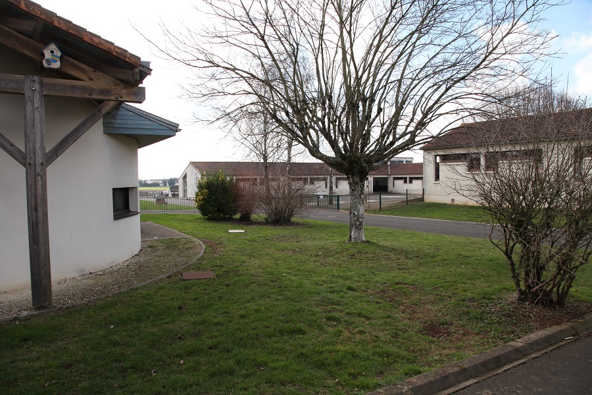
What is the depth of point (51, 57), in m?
5.816
